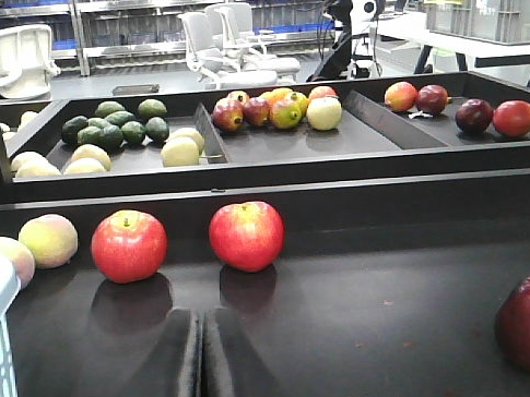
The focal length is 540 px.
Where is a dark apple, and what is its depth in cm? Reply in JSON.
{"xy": [523, 317], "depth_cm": 47.7}
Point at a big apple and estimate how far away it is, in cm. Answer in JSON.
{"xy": [130, 241], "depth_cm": 67.2}
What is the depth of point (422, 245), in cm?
74.6
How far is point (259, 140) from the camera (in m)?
1.278
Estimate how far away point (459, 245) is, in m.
0.737
